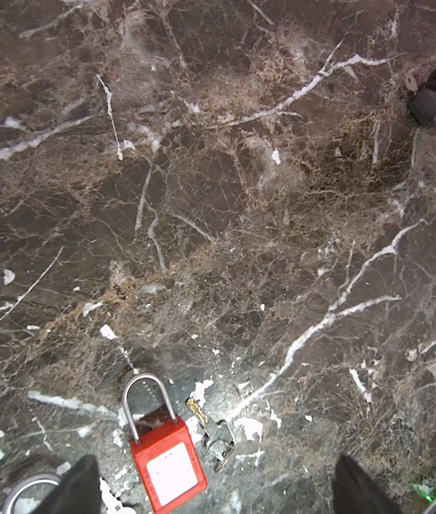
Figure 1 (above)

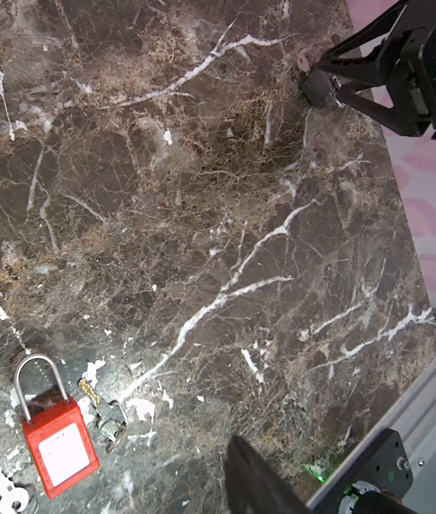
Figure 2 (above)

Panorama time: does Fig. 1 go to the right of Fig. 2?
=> No
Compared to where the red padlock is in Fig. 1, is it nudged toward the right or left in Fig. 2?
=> Left
